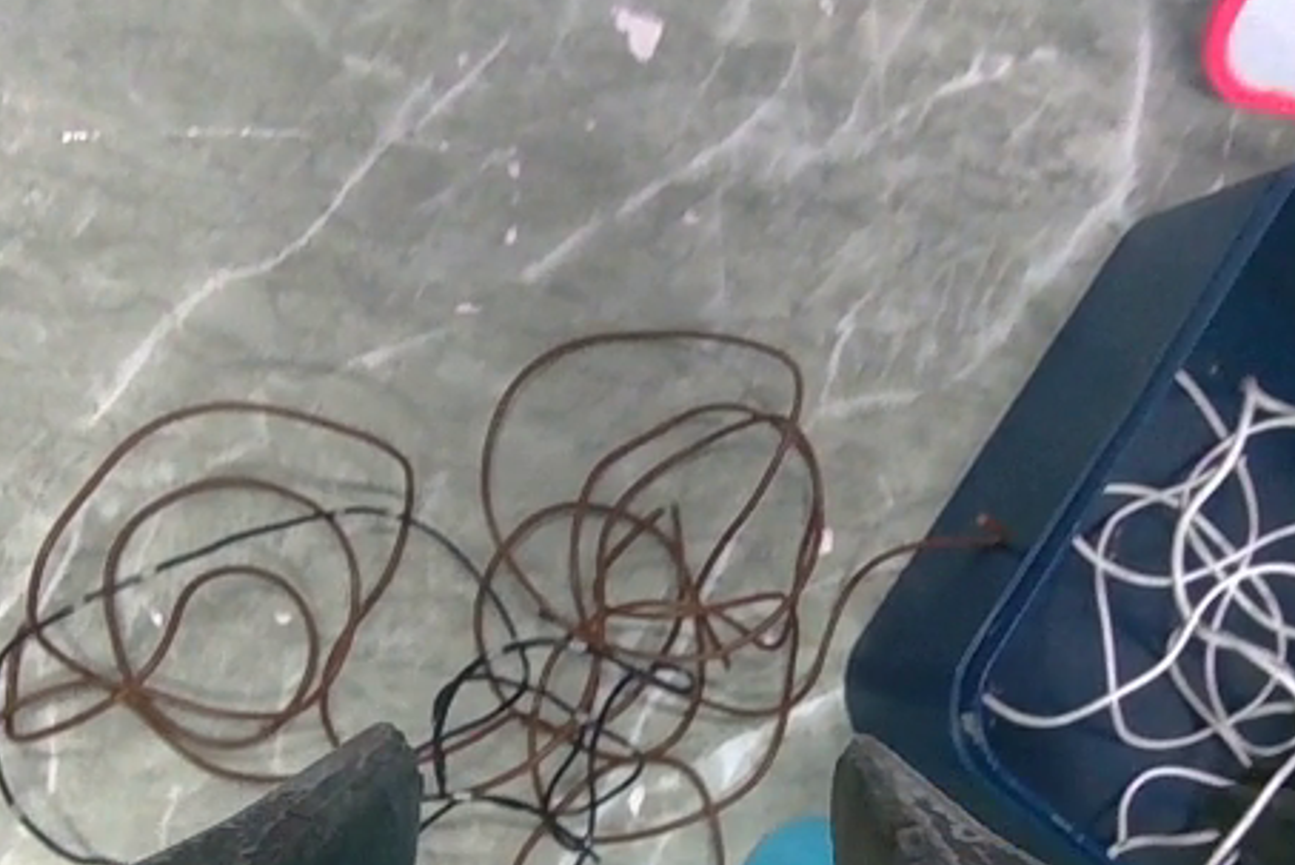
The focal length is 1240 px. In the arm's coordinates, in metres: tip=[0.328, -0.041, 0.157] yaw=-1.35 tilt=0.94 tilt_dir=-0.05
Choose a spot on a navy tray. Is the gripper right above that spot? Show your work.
Navy tray: at (1285, 286)
Going straight down, the gripper lands at: (427, 677)
Offset right in the picture ≈ 0.246 m
Offset up in the picture ≈ 0.114 m
Picture right, in the arm's axes = (cos(yaw), sin(yaw)) = (cos(-1.35), sin(-1.35)) = (0.219, -0.976)
Picture up, in the arm's axes = (-sin(yaw), cos(yaw)) = (0.976, 0.219)
Move = offset right × picture right + offset up × picture up = 0.246 × (0.219, -0.976) + 0.114 × (0.976, 0.219) = (0.165, -0.215) m
New position = tip + move = (0.328, -0.041) + (0.165, -0.215) = (0.493, -0.256) m
Length of the move = √(0.165² + (-0.215)²) = 0.271 m
Lined up (within 0.02 m)? 0.271 ≥ 0.02, so no
